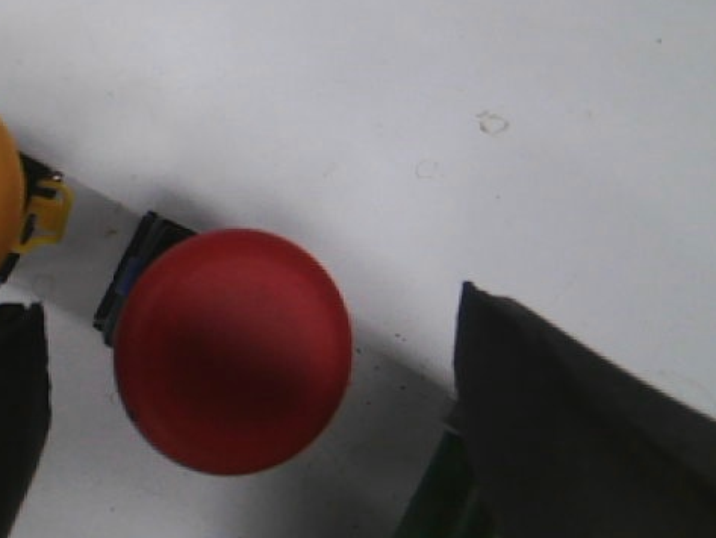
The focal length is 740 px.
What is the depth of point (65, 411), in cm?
18.5
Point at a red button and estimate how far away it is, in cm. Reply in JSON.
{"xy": [235, 328], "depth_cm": 11.8}
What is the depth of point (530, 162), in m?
0.213
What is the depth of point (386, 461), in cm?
20.1
